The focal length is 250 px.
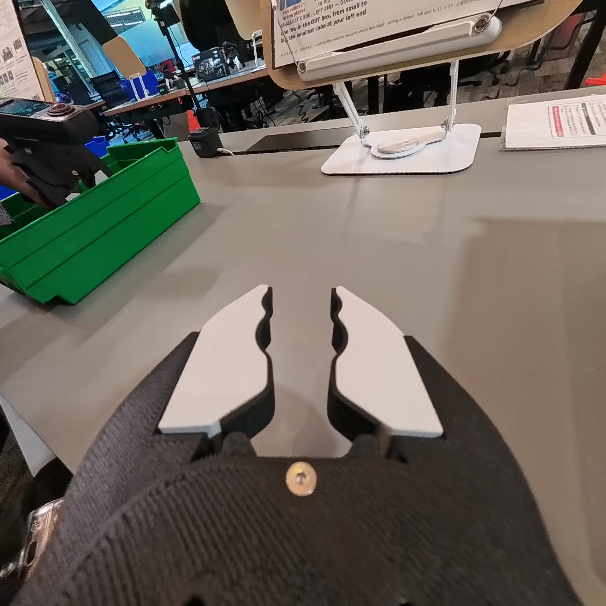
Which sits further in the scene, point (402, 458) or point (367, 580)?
point (402, 458)

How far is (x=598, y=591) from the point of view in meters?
0.11

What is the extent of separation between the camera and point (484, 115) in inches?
17.35

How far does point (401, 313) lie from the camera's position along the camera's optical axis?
0.713 ft

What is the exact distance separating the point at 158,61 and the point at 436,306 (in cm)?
591.2

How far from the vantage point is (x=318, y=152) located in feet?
1.65

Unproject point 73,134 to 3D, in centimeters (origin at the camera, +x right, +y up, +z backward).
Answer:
(-23.3, 17.1, -25.8)

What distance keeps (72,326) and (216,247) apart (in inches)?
7.85

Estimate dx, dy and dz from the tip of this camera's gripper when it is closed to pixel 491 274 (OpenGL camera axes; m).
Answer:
(0.165, 0.018, -0.076)

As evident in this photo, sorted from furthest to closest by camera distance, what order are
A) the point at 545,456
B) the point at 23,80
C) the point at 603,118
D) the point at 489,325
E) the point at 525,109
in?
the point at 23,80
the point at 525,109
the point at 603,118
the point at 489,325
the point at 545,456

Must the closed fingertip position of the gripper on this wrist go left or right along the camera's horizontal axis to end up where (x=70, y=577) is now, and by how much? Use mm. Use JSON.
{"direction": "left", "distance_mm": 35}

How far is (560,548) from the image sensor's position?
4.56 inches

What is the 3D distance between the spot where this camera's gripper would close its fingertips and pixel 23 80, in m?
1.32

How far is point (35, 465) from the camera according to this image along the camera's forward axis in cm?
64.4

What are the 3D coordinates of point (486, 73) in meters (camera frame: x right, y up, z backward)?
(1.953, 2.436, -2.701)

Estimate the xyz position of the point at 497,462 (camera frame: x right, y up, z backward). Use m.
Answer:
(0.044, -0.036, -0.058)

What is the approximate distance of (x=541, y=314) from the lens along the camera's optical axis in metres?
0.19

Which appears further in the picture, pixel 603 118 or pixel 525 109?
pixel 525 109

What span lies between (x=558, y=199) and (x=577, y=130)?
17.5cm

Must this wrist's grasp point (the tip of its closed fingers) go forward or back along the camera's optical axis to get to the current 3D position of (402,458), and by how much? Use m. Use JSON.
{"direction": "back", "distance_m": 0.086}

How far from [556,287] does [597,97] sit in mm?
435

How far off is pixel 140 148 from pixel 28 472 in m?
1.30

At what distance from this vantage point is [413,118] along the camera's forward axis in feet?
1.65

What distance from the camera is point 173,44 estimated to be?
57.04 inches

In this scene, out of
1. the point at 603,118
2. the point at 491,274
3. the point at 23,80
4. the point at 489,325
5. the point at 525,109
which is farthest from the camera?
the point at 23,80

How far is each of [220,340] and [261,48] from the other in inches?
89.83
